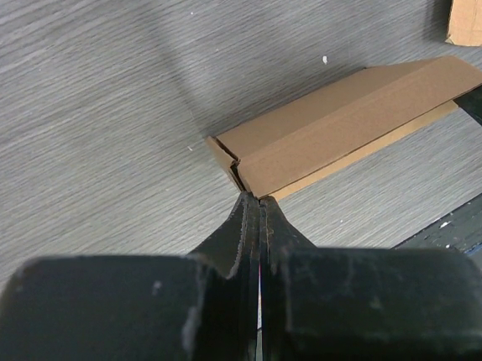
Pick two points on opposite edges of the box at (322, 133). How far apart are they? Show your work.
Physical span ≈ 13.2 cm
Edge pixels: (228, 175), (473, 67)
Span in pixels = √((473 - 228)² + (175 - 67)²) = 268 px
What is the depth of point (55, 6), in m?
0.178
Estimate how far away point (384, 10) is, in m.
0.240
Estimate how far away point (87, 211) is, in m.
0.214
